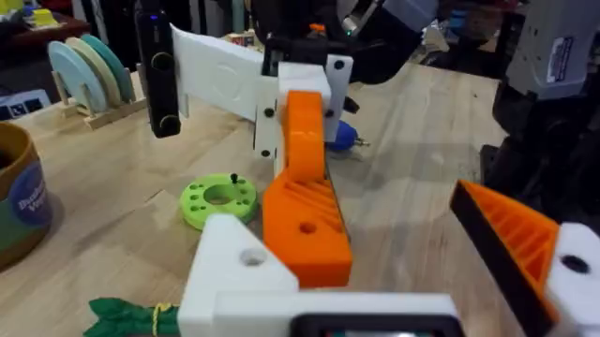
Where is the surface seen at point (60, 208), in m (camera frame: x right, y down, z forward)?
(-0.273, 0.042, 0.393)

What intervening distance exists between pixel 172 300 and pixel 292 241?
208 mm

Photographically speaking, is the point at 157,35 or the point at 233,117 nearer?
the point at 157,35

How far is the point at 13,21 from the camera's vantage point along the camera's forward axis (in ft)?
3.98

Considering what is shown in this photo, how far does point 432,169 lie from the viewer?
20.05 inches

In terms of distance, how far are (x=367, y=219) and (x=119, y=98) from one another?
0.43 meters

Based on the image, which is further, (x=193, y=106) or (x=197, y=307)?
(x=193, y=106)

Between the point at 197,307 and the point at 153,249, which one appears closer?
the point at 197,307

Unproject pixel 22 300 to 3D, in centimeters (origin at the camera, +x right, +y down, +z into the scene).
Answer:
(-24.1, 11.3, 29.9)

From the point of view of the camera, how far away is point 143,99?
0.60m

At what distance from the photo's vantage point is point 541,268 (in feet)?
0.54

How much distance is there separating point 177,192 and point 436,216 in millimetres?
325

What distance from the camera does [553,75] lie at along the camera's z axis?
342 mm

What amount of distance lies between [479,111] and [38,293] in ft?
2.45

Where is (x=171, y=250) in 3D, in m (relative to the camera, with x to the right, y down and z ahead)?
(-0.131, 0.081, 0.354)

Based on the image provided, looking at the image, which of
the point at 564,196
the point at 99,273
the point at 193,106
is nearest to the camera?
the point at 99,273

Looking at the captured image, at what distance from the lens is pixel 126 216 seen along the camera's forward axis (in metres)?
0.39

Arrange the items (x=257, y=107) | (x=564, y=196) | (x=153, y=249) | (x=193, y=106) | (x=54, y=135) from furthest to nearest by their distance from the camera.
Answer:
(x=193, y=106) > (x=54, y=135) > (x=564, y=196) > (x=153, y=249) > (x=257, y=107)

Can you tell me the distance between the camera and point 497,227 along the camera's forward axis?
173mm

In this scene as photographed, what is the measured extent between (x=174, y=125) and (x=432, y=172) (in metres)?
0.36

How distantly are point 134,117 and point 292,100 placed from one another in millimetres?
472

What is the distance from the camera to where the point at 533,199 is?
422mm

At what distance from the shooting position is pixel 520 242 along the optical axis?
0.553 feet
